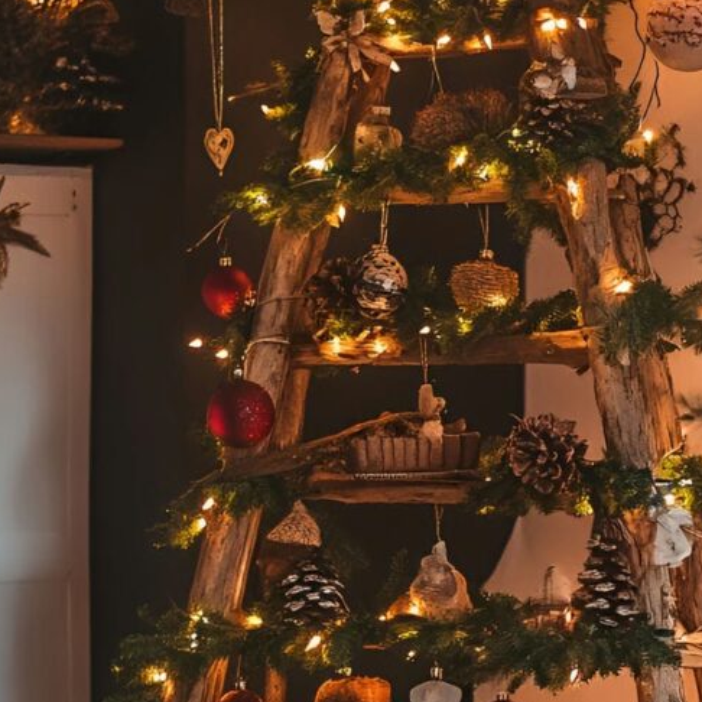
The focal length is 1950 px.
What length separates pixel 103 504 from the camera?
4.24 m

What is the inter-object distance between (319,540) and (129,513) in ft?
2.76

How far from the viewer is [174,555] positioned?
13.4ft

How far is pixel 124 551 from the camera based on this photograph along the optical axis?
4.19 m

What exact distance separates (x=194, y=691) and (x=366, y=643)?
343 mm

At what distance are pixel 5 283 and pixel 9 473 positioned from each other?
0.40m

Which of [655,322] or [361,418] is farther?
[361,418]

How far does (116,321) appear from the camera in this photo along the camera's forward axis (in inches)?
167

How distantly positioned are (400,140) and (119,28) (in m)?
0.97

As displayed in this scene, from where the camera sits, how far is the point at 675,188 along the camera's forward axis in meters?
3.73

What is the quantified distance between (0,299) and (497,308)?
1271 millimetres

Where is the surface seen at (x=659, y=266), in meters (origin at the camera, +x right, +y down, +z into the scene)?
(0.59, -0.16, 3.75)

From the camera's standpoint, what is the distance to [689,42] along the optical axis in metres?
3.43

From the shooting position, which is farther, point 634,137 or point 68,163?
point 68,163

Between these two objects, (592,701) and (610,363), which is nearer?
(610,363)

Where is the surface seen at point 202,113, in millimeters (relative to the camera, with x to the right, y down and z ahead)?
(-303, -485, 4050)

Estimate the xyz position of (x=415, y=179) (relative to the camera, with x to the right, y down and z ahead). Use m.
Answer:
(0.11, -0.29, 3.35)

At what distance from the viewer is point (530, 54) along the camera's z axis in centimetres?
343

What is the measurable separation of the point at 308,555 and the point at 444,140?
2.54 feet

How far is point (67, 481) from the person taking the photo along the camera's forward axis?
425cm

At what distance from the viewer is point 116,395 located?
4.22m
